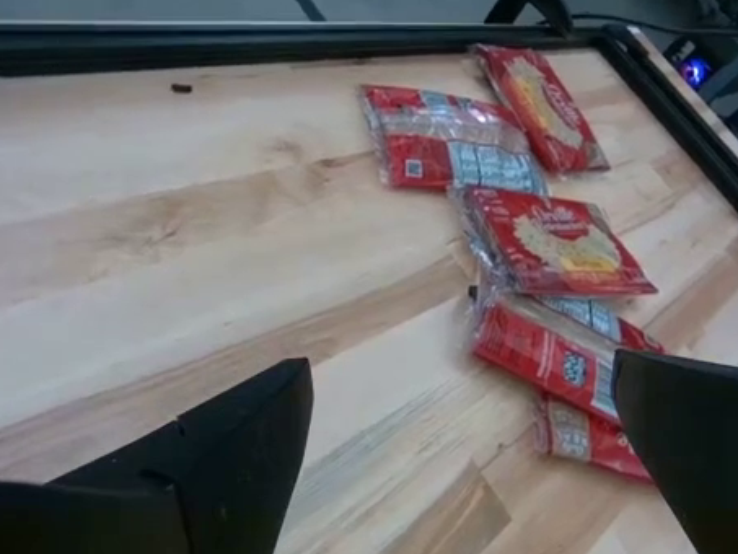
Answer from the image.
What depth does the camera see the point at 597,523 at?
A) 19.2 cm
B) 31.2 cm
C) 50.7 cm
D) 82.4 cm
B
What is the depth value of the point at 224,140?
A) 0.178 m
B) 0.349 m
B
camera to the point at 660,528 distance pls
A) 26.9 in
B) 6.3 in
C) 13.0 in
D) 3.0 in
C
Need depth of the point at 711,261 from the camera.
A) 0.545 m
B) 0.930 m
A
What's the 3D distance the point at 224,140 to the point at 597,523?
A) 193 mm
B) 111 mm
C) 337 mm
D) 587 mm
C
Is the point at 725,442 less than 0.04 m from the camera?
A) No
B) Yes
A
